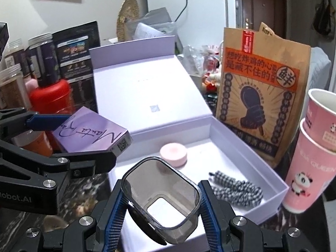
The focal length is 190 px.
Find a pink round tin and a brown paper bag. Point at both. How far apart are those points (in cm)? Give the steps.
Pink round tin: pixel (174, 153), depth ≈ 34.4 cm
Brown paper bag: pixel (259, 96), depth ≈ 29.0 cm
Gap in the image plane ≈ 17.6 cm
Depth gap = 34.4 − 29.0 = 5.4 cm
Distance = √(gap in the image plane² + depth gap²) = √(17.6² + 5.4²) = 18.4 cm
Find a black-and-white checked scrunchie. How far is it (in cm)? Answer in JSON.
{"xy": [238, 189], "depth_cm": 26.7}
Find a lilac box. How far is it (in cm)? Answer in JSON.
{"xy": [247, 152], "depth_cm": 29.3}
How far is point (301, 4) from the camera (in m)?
1.816
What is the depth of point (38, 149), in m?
0.339
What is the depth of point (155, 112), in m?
0.373
